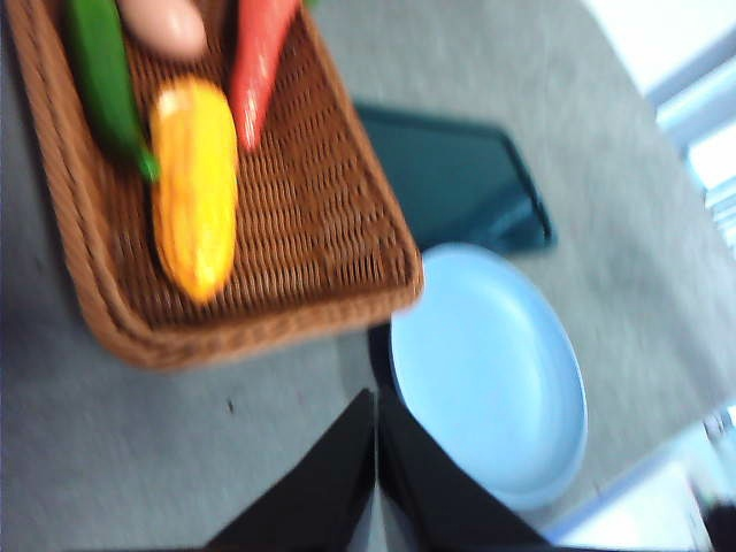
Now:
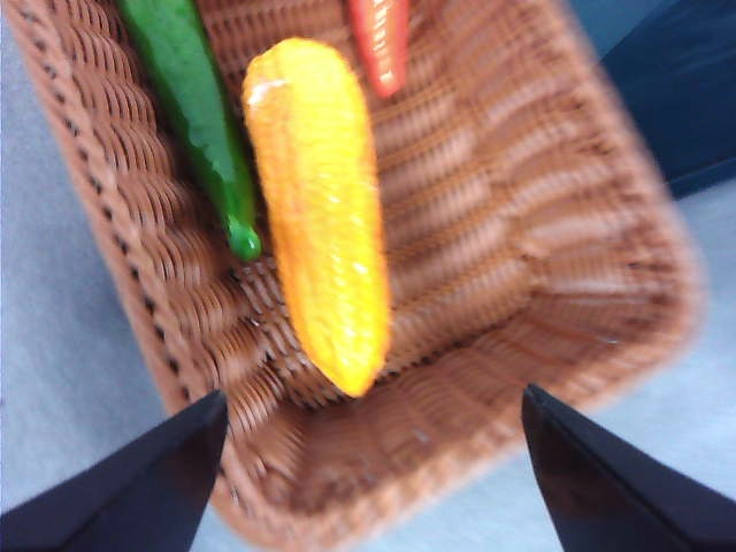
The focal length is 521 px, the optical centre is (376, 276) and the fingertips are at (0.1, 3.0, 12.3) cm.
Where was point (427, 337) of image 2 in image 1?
[250, 294]
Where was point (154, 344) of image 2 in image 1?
[69, 206]
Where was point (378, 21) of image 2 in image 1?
[250, 99]
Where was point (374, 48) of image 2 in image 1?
[243, 114]
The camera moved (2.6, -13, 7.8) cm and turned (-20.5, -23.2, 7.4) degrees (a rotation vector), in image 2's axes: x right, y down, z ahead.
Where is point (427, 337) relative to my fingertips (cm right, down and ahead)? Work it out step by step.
Match in image 1: (250, 294)
Lens distortion: small
With the camera's turn undone = (250, 294) rotated by (20.5, 23.2, -7.4) degrees = (456, 103)
Disparity in y = 103 - 337 = -234 px
Pixels from centre = 103 - 276 = -173 px
Depth = (focal length · move down - pixels from centre · move ahead) / disparity = (521 · (-13) - (-173) · 7.8) / (-234) = (-6773 - (-1349.4)) / (-234) = -5423.6 / (-234) = 23.2 cm
Right of the camera = (x - centre x) · depth / focal length = (427 - 376) · 23.2 / 521 = 2.3 cm
Down from the camera = (y - centre y) · depth / focal length = (337 - 276) · 23.2 / 521 = 2.7 cm
From the fingertips = (right, down, depth) - fingertips = (2.3, 2.7, 23.2) - (0.1, 3.0, 12.3) = (2.2, -0.3, 10.9) cm
Is that point where the fingertips would close? no
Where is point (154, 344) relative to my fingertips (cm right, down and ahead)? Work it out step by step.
Match in image 1: (69, 206)
Lens distortion: small
With the camera's turn undone = (69, 206) rotated by (20.5, 23.2, -7.4) degrees = (277, 49)
Disparity in y = 49 - 344 = -295 px
Pixels from centre = 49 - 276 = -227 px
Depth = (focal length · move down - pixels from centre · move ahead) / disparity = (521 · (-13) - (-227) · 7.8) / (-295) = (-6773 - (-1770.6)) / (-295) = -5002.4 / (-295) = 17.0 cm
Right of the camera = (x - centre x) · depth / focal length = (154 - 376) · 17.0 / 521 = -7.2 cm
Down from the camera = (y - centre y) · depth / focal length = (344 - 276) · 17.0 / 521 = 2.2 cm
From the fingertips = (right, down, depth) - fingertips = (-7.2, 2.2, 17.0) - (0.1, 3.0, 12.3) = (-7.3, -0.8, 4.7) cm
Is that point where the fingertips would close? no
